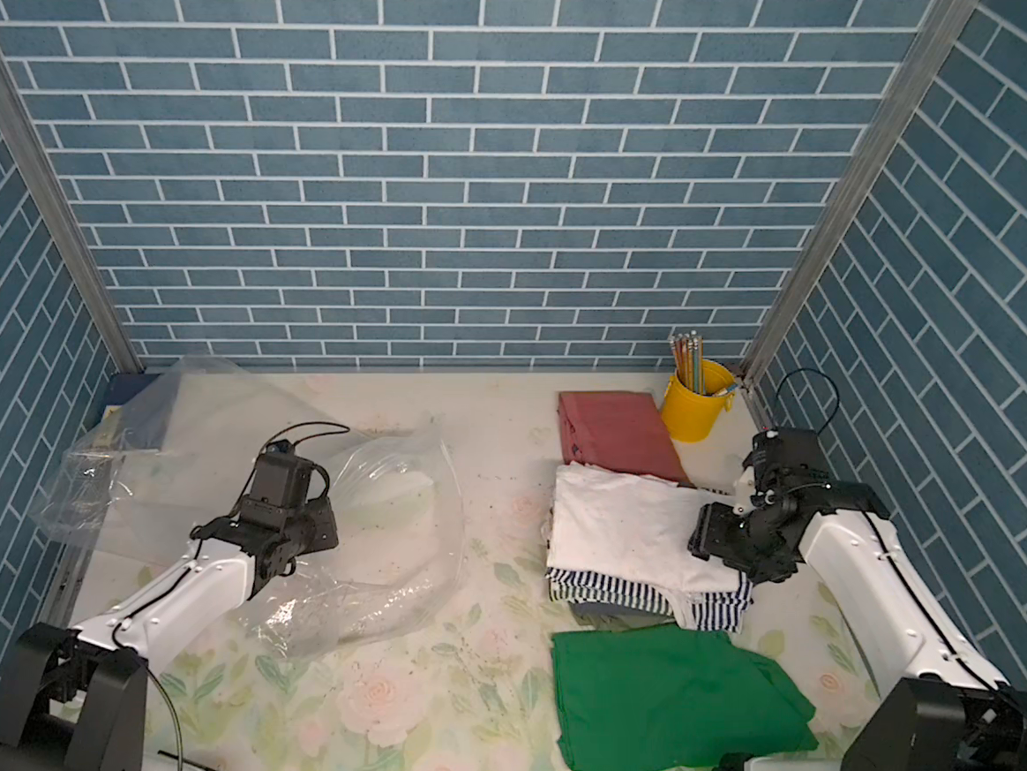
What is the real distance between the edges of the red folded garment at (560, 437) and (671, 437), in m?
0.204
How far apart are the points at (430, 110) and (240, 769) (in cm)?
89.1
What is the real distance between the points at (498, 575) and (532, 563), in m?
0.058
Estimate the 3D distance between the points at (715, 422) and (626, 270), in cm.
30.5
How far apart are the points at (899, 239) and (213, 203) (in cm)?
98.9
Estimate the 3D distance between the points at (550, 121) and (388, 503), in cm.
61.2
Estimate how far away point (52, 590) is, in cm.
99.6
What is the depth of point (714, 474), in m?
1.092
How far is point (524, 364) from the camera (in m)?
1.267
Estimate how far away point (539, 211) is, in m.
1.011
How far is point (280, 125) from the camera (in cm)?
91.1
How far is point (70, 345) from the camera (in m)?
1.054
